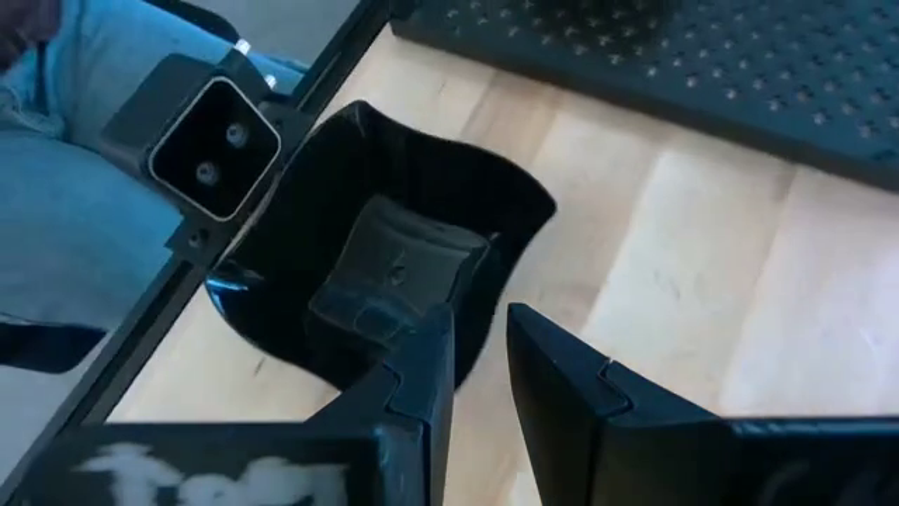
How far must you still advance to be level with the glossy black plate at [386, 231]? 7.3 cm
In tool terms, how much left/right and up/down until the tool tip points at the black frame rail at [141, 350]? Left by 12.9 cm, down by 4.2 cm
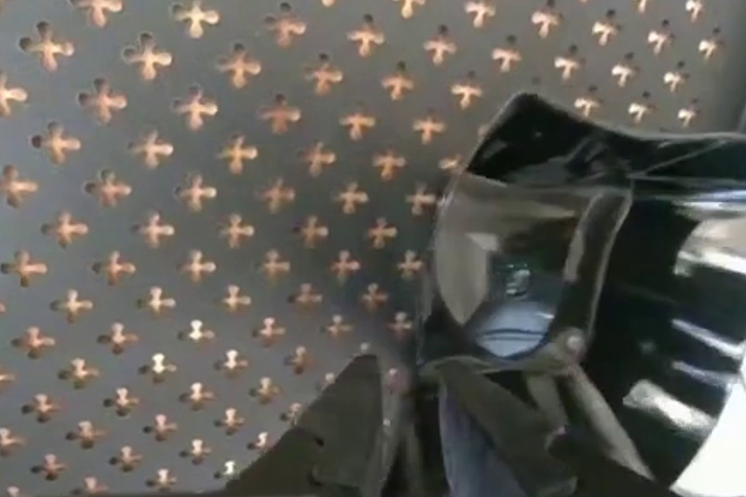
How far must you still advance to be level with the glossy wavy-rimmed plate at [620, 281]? 3.0 cm
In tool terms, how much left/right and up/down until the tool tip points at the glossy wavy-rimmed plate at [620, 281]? Right by 5.1 cm, up by 1.0 cm
